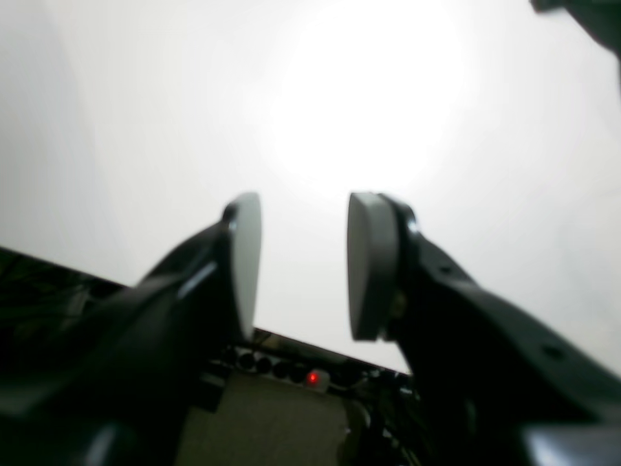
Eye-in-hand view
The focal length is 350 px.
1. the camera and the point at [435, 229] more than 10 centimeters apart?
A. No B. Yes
B.
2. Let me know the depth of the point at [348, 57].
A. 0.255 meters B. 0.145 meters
A.
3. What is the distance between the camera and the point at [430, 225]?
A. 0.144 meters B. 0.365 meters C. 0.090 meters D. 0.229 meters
D.
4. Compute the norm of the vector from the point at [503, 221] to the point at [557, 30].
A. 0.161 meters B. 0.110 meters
A.
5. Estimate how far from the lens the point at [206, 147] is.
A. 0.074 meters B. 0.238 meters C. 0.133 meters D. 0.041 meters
B.
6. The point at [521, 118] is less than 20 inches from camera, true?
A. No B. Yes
B.
